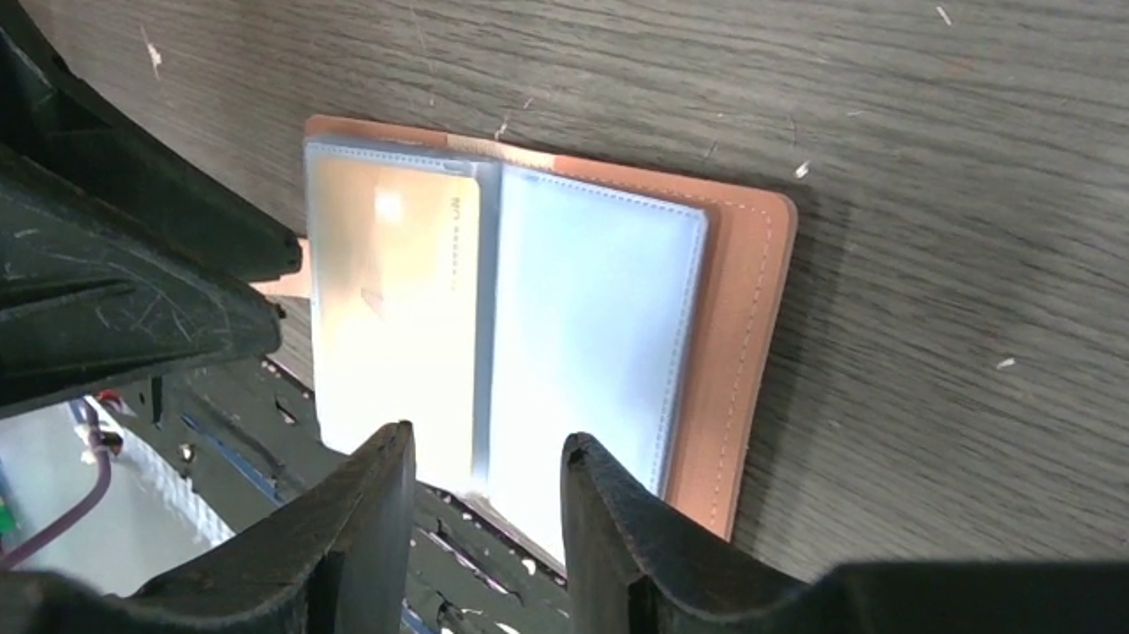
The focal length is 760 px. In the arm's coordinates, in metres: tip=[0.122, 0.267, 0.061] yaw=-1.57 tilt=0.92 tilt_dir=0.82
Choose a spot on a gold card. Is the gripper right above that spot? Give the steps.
Gold card: pixel (391, 215)
Going straight down, the gripper lands at: (596, 401)
Error right in the picture ≈ -0.065 m
Error up in the picture ≈ 0.038 m
Picture right, in the arm's axes = (cos(yaw), sin(yaw)) = (cos(-1.57), sin(-1.57)) = (0.001, -1.000)
Picture up, in the arm's axes = (-sin(yaw), cos(yaw)) = (1.000, 0.001)
Move = error right × picture right + error up × picture up = -0.065 × (0.001, -1.000) + 0.038 × (1.000, 0.001) = (0.038, 0.065) m
Goal = tip + move = (0.122, 0.267) + (0.038, 0.065) = (0.160, 0.332) m
Distance to move = √(0.038² + 0.065²) = 0.075 m
Lined up (within 0.02 m)? 0.075 ≥ 0.02, so no
